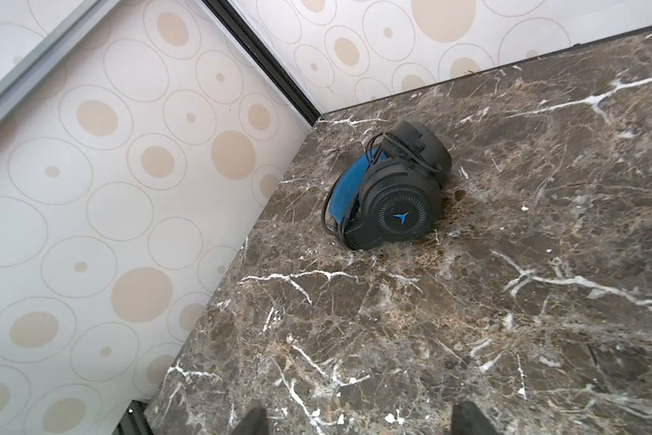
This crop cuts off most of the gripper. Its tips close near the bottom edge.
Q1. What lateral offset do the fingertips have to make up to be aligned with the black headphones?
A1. 0.029 meters to the right

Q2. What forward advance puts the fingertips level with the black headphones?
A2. 0.287 meters

